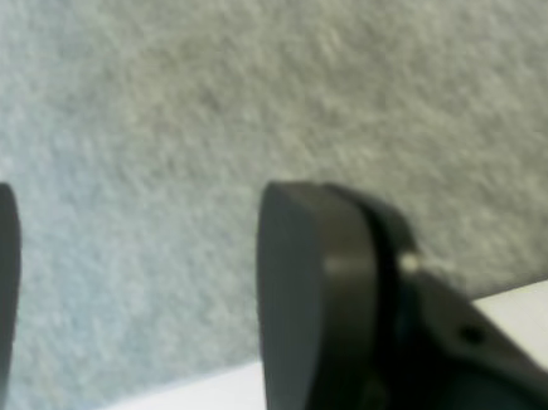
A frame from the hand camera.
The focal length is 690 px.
[request] Between point (460, 391) and point (461, 74), which is nearer the lens? Reply in plain English.
[reply] Pretty sure it's point (460, 391).
[request] How far does the camera sit from the T-shirt @ (408, 38)? [mm] No need to be exact. Reply in plain English.
[reply] The T-shirt @ (408, 38) sits about 241 millimetres away.
[request] What's the depth of point (512, 206) in this frame? [mm] No need to be exact. Reply in plain English.
[reply] Its depth is about 213 millimetres.
